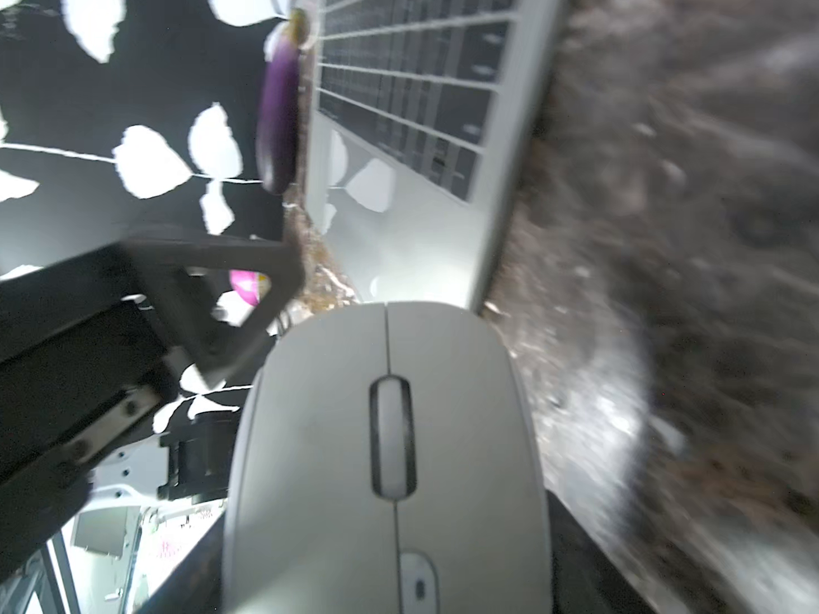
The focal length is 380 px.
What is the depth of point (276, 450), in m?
0.071
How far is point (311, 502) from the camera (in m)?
0.067
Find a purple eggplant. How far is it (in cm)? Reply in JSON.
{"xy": [279, 104], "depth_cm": 46.3}
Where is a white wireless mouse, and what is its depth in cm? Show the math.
Position in the image: (387, 508)
Edge pixels: (234, 458), (538, 458)
Span in the image = 538 - 234 = 304 px
Real span ≈ 5.8 cm
Distance = focal length · real span / span in the image = 380 · 5.8 / 304 = 7.2 cm
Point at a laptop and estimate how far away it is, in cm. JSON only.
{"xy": [436, 16], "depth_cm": 15.4}
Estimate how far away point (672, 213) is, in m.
0.084
